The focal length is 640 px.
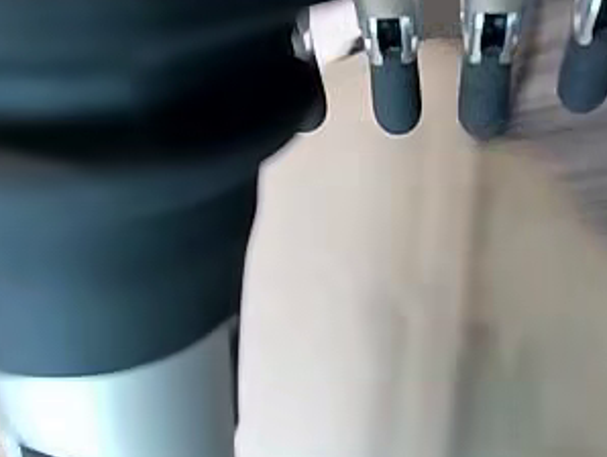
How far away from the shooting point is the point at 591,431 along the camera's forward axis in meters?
0.383

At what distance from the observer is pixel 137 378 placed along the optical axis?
6.5 centimetres

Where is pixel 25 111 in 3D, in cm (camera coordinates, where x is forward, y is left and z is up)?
(4.9, 2.0, 0.8)

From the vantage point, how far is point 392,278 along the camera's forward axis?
0.950ft

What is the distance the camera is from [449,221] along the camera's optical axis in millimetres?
307

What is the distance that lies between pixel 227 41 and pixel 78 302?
26 mm

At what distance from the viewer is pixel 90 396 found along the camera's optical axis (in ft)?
0.212

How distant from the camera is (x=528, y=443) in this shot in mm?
334

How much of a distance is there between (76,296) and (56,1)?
25 mm

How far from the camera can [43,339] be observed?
6.1 cm

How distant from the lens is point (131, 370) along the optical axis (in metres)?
0.064

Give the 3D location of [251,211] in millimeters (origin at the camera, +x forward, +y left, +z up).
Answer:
(68, 5, 2)

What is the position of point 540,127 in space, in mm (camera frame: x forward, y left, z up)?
(785, -299, 126)

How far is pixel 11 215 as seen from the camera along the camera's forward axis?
52 mm
